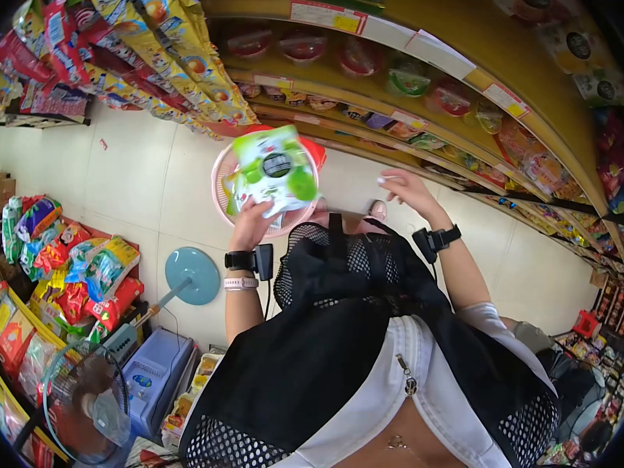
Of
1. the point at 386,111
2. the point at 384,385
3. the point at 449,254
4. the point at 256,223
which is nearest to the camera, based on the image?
the point at 384,385

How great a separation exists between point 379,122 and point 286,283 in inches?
22.01

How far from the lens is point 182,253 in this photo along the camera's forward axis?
1429 mm

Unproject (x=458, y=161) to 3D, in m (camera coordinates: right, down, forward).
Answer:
(0.538, -0.264, 0.737)

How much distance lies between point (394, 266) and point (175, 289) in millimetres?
1135

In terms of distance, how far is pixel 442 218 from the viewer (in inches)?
15.05

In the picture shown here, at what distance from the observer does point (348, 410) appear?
0.445 feet

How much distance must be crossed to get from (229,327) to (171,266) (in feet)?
4.113

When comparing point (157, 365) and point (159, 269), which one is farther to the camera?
point (159, 269)

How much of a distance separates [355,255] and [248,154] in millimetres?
303

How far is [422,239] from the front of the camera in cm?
42.9

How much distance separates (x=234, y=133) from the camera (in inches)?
32.40

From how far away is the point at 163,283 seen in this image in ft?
4.382

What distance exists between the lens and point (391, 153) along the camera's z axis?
1054 millimetres

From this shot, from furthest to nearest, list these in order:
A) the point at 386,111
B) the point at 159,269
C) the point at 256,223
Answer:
the point at 159,269 > the point at 386,111 > the point at 256,223

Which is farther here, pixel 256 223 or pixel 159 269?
pixel 159 269

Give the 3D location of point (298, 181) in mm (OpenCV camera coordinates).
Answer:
(-26, -99, 451)

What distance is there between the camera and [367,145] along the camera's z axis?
103.9 centimetres

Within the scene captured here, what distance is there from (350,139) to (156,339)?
160.0 cm

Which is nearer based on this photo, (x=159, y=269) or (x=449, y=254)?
(x=449, y=254)

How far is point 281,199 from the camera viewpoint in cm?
44.5

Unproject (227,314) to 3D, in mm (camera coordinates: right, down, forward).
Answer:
(-151, 145, 398)

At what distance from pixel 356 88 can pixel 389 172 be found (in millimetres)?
224
